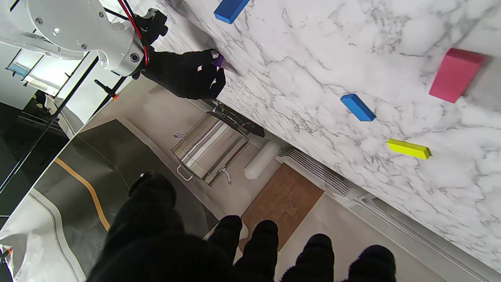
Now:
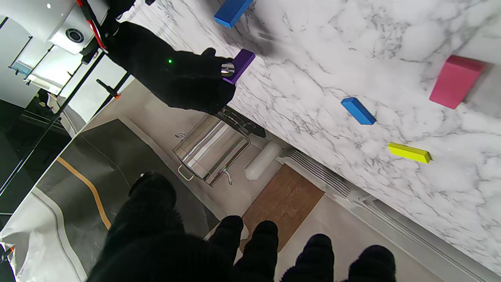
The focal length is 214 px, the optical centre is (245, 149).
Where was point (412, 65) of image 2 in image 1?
[412, 60]
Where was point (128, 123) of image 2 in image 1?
[126, 124]
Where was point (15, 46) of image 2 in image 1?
[12, 47]
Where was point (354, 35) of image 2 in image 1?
[354, 29]
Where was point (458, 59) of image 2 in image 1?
[457, 52]
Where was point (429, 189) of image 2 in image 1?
[428, 186]
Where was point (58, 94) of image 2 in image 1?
[55, 96]
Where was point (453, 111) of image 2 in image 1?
[452, 105]
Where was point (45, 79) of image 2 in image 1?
[43, 80]
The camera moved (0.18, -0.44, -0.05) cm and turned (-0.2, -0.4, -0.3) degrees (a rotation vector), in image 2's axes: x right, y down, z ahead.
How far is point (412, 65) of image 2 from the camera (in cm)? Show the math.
Same point in image 1: (412, 60)
Lens distortion: small
With the camera's turn undone = (412, 60) rotated by (0.2, 0.4, 0.3) degrees = (415, 60)
Parallax in y = 60 - 65 = -5 px, too small to triangulate
Estimated depth ≈ 16.0 cm
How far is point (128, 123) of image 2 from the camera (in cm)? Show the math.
Same point in image 1: (126, 124)
Lens distortion: small
With the camera's turn undone = (126, 124) rotated by (0.2, 0.4, 0.3) degrees = (128, 123)
Parallax in x = 128 - 128 = 0 px, too small to triangulate
Estimated depth ≈ 103.8 cm
